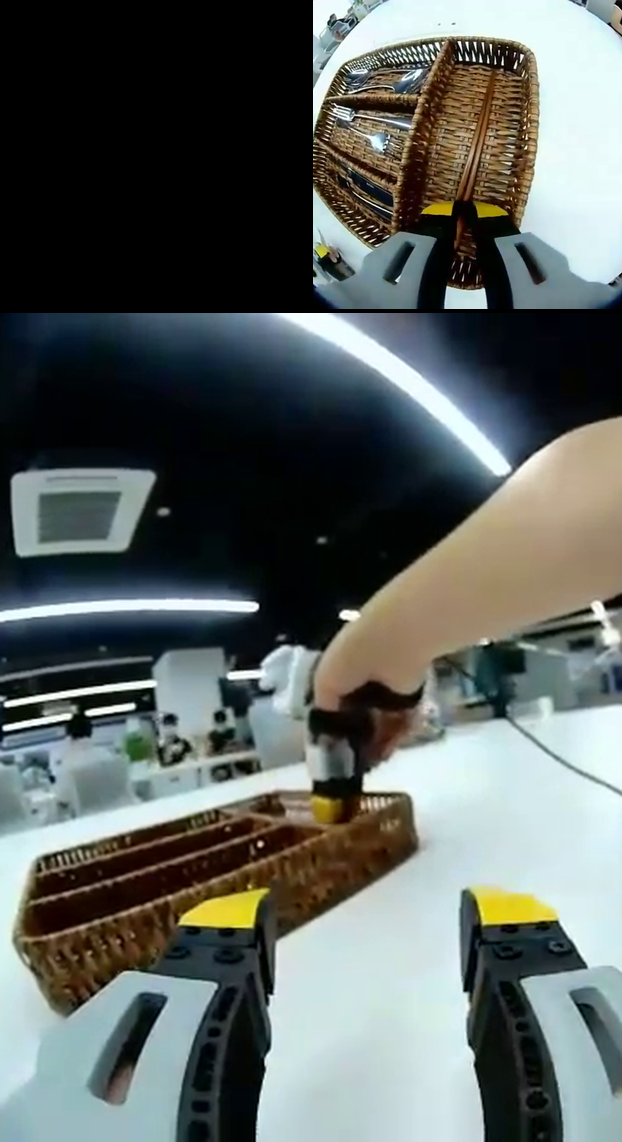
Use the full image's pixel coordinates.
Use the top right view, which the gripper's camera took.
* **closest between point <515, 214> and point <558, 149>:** point <515, 214>
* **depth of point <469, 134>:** 5.4 in
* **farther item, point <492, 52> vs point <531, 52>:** point <492, 52>
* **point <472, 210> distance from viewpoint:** 4.2 in
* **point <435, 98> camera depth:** 4.9 in
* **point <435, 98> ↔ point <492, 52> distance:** 3.3 in
